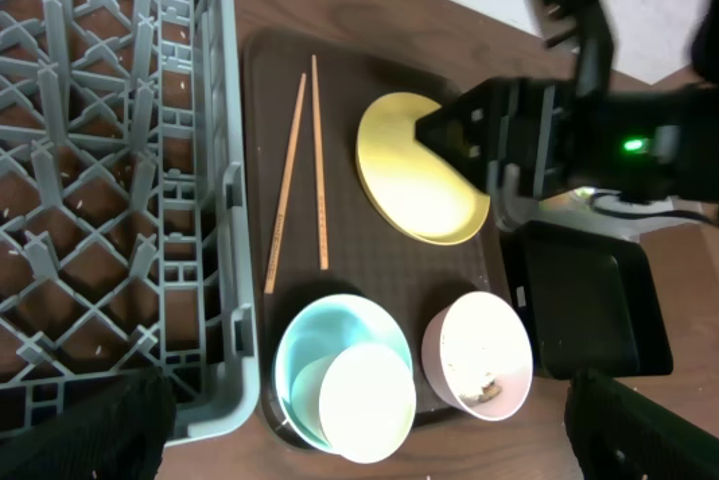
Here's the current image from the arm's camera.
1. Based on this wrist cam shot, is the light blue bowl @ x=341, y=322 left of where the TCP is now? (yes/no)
Yes
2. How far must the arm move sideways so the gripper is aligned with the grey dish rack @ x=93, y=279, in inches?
8 inches to the left
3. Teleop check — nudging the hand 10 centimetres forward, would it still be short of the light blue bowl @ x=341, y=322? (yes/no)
Yes
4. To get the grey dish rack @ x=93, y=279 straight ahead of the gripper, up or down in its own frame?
Down
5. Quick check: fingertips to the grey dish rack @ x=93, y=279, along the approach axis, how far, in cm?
19 centimetres
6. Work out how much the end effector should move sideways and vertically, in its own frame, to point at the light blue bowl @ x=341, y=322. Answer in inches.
1 inch to the left, 6 inches down
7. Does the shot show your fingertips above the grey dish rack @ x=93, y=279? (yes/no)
No
